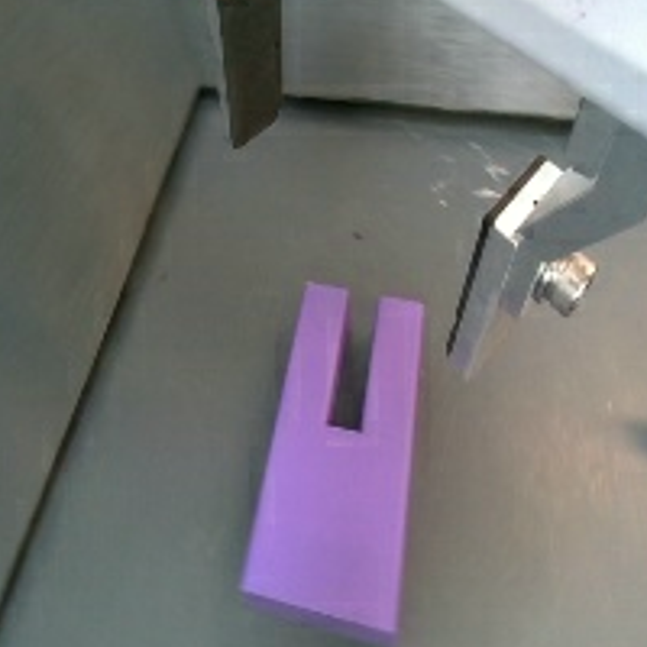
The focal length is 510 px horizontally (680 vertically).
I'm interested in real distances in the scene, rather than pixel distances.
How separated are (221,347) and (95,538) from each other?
7.9cm

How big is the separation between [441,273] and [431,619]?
4.78 inches

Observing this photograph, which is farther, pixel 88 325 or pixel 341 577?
pixel 88 325

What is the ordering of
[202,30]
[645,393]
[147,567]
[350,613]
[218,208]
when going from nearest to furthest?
[350,613] < [147,567] < [645,393] < [218,208] < [202,30]

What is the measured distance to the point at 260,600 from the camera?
6.64 inches

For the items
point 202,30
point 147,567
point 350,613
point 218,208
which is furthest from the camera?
point 202,30

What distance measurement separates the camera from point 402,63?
0.29 meters

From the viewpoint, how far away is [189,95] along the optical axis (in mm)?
301

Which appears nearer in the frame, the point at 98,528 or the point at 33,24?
the point at 98,528

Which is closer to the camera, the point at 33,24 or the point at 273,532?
the point at 273,532

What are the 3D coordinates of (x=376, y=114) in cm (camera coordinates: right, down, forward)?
(3.2, -9.4, 30.5)

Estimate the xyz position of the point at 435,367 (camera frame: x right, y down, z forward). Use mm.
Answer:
(50, 15, 226)

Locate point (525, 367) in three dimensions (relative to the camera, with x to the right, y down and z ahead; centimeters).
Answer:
(8.9, 1.4, 22.4)

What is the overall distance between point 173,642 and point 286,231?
0.502ft

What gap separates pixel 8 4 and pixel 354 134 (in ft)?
0.59

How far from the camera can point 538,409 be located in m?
0.21

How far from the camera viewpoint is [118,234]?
0.25 meters

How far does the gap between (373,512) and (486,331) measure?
0.247 feet

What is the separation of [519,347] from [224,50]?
0.519 ft

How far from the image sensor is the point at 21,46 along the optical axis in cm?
22.7

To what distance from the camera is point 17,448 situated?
0.19 metres

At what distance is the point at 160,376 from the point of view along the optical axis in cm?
22.9

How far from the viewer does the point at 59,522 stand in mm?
200
